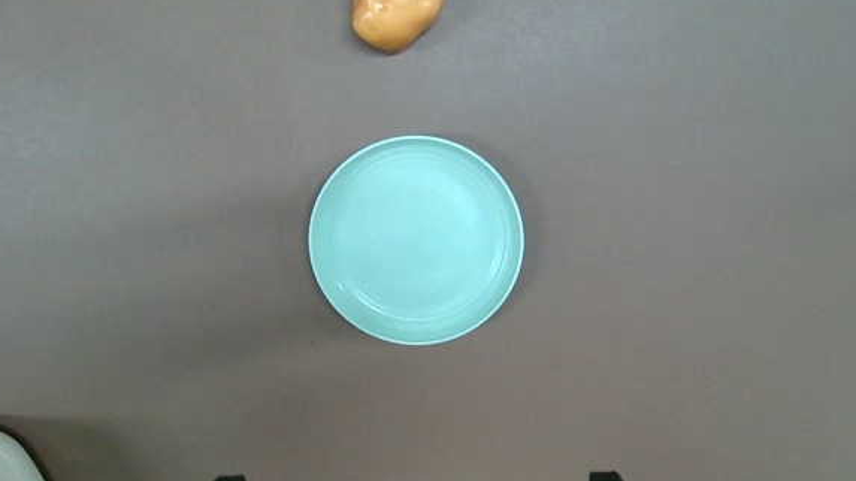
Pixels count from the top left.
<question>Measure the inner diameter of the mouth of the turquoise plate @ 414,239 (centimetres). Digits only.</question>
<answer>18</answer>
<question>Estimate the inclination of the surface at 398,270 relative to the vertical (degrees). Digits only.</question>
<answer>89</answer>
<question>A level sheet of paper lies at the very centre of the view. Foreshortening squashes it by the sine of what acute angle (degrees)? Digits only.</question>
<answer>77</answer>
